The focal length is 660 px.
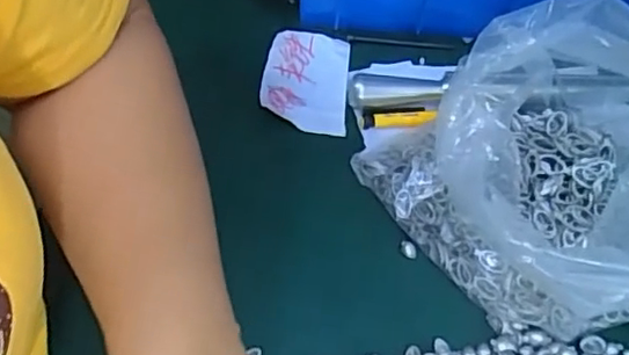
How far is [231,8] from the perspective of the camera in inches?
17.69

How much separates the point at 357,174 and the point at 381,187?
0.02 m

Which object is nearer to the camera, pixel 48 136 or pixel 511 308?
pixel 48 136

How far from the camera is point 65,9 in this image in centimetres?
25.1

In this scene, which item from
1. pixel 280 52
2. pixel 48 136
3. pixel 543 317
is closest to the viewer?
pixel 48 136

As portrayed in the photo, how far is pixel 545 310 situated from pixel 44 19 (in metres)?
0.27

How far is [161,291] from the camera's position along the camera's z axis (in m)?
0.28

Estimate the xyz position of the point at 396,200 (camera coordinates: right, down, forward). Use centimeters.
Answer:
(4.6, 1.2, 37.5)

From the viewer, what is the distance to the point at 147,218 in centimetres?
28.4

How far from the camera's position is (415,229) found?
36.9 cm

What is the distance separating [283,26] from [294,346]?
21.4cm

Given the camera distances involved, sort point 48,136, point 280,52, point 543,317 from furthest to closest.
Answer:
point 280,52
point 543,317
point 48,136

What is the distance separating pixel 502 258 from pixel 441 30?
0.17m

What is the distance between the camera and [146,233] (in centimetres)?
28.2

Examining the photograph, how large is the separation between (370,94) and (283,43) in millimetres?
73

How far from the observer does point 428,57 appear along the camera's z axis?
438 millimetres

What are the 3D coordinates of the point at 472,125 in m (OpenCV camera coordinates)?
(0.076, -0.025, 0.317)

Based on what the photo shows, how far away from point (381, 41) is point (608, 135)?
15.4 centimetres

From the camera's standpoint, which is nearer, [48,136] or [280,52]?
[48,136]

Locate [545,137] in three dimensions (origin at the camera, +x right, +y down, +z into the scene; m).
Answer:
(0.129, -0.023, 0.370)

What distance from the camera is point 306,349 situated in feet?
1.10

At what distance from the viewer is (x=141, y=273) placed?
10.87 inches
